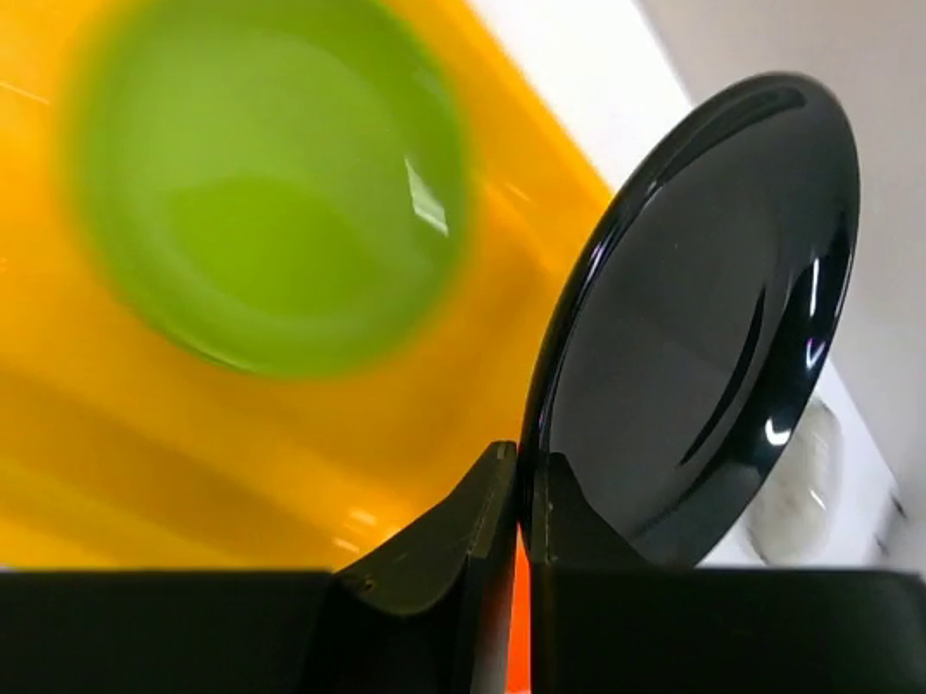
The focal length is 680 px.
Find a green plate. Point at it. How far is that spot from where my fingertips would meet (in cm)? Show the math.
Where the fingertips would meet: at (525, 462), depth ≈ 14.9 cm
Green plate: at (266, 138), depth ≈ 24.7 cm
Ahead = object depth - fingertip depth = 24.7 - 14.9 = 9.8 cm
Right of the fingertips ≈ -9.9 cm
Down from the fingertips ≈ -10.7 cm
Straight-line distance = √(ahead² + right² + down²) = √(9.8² + (-9.9)² + (-10.7)²) = 17.6 cm
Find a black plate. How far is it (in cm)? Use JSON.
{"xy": [688, 335], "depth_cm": 18.1}
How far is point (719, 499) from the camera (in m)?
0.230
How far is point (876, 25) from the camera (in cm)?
35.2
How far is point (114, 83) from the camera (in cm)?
21.5
